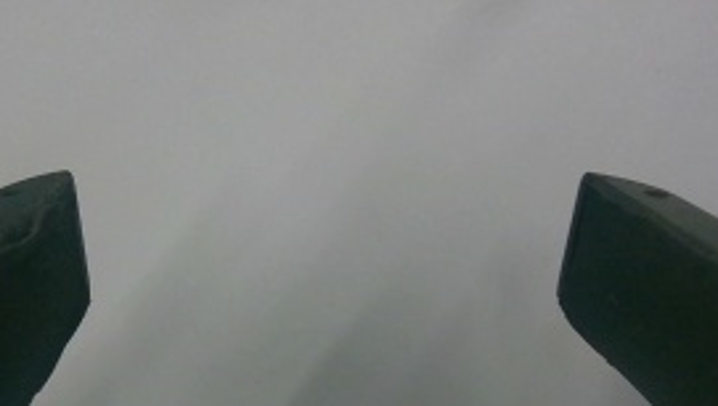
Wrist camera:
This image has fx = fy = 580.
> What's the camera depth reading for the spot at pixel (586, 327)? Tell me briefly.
I'd estimate 0.097 m.
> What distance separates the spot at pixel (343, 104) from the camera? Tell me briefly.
It's roughly 0.174 m from the lens.
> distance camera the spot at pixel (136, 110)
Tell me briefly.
It's about 0.186 m away.
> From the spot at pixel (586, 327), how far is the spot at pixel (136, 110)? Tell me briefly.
They're about 0.152 m apart.
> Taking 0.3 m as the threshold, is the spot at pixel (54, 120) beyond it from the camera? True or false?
false
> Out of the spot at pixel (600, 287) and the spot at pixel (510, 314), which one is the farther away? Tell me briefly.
The spot at pixel (510, 314) is further.
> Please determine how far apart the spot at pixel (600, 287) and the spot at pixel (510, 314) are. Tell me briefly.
Close to 0.042 m.
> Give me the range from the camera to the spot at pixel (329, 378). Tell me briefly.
Roughly 0.130 m.
